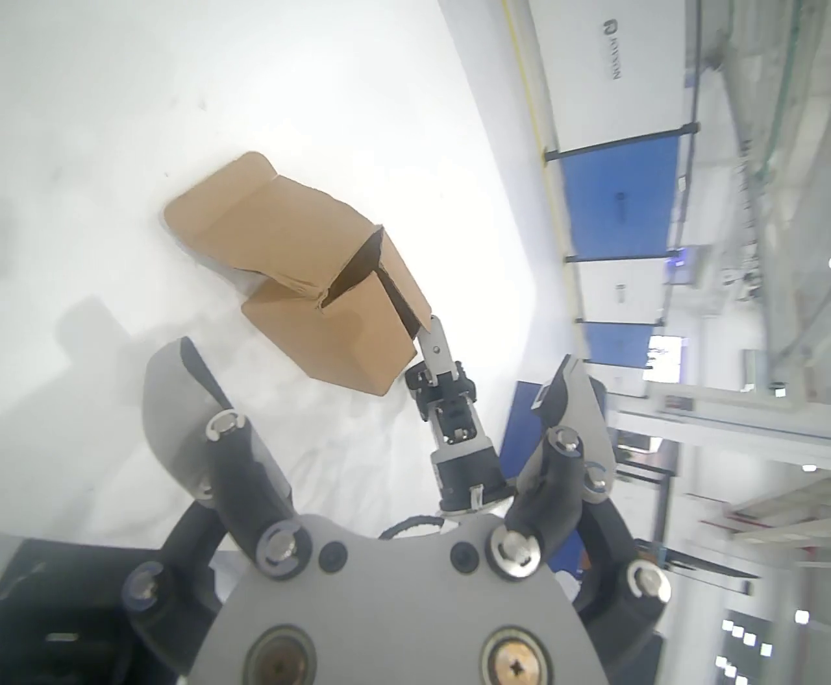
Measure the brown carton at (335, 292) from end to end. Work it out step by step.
Real size ≈ 16.5 cm
Edge pixels: (211, 176), (409, 361)
Size in pixels = √((409 − 211)² + (361 − 176)²) = 271 px
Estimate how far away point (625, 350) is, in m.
4.519
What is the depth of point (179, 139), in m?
0.168
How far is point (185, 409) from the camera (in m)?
0.083
